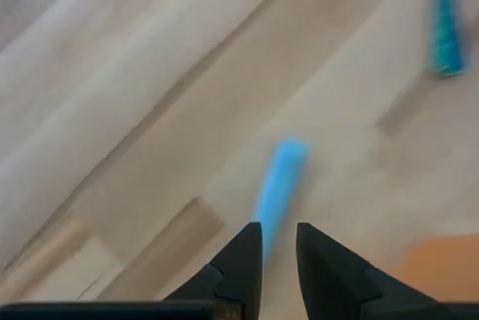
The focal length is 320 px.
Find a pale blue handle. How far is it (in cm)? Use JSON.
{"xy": [283, 173], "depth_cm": 16.6}
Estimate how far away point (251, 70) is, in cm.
18.0
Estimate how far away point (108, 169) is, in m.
0.174
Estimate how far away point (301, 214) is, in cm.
17.5
